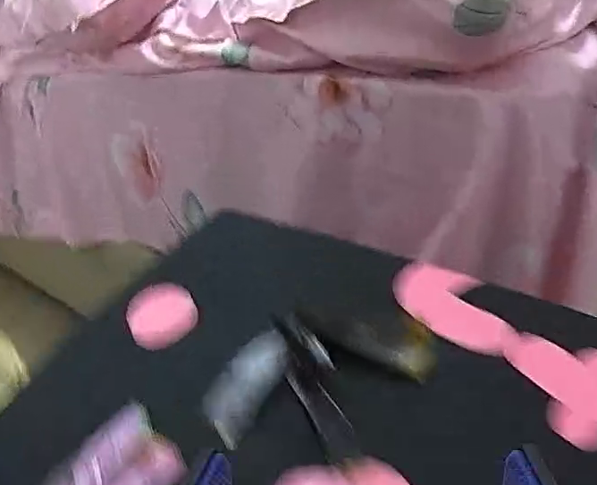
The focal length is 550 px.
Give me the depth of the spot at pixel (372, 253).
Answer: 355 millimeters
Give me the depth of the spot at pixel (132, 45).
Answer: 627 millimeters
Give me the depth of the spot at pixel (399, 248).
Answer: 504 millimeters
Give me the depth of the spot at pixel (581, 92).
Answer: 439 millimeters
Give me the depth of the spot at pixel (347, 208).
Answer: 523 millimeters
